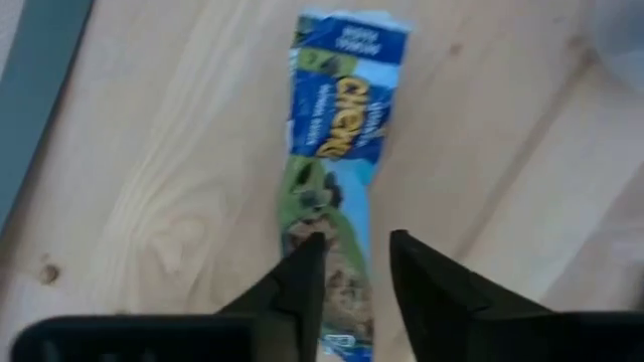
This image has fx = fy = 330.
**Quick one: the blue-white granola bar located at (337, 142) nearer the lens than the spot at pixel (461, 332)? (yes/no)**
no

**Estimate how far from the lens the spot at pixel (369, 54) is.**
around 9.9 centimetres

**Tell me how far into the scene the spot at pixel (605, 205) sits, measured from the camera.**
around 14.2 centimetres

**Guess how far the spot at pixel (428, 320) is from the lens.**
around 7.6 centimetres

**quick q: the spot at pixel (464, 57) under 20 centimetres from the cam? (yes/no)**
yes

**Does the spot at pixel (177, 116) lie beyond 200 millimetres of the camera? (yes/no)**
no

